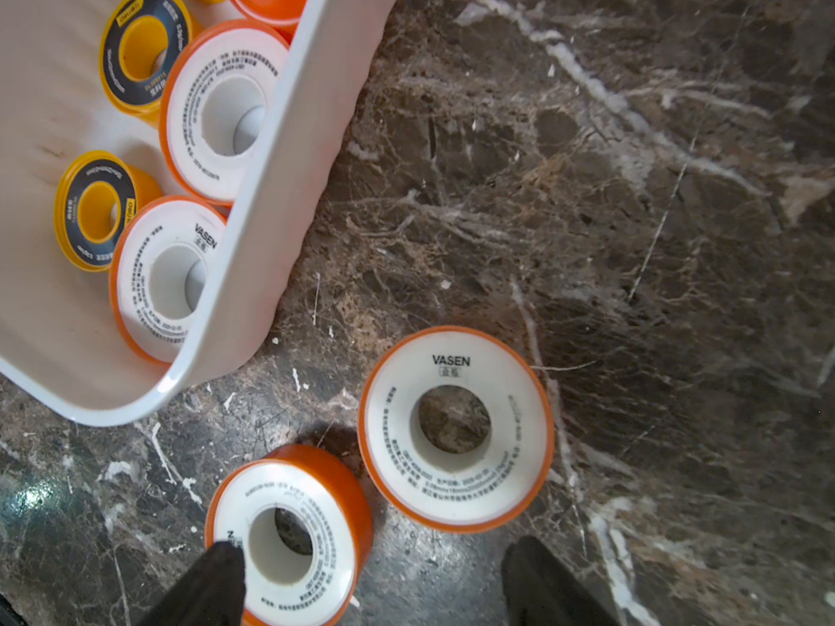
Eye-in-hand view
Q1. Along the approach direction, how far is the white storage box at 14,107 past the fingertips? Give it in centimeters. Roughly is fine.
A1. 15 cm

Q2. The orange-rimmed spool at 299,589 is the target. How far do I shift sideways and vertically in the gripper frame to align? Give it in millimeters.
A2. Left 32 mm and down 77 mm

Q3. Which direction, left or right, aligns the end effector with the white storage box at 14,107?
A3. Left

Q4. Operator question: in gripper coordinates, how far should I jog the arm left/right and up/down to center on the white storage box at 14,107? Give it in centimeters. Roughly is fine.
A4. Left 17 cm and up 9 cm

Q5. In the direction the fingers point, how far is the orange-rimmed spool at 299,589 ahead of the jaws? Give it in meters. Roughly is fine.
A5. 0.04 m

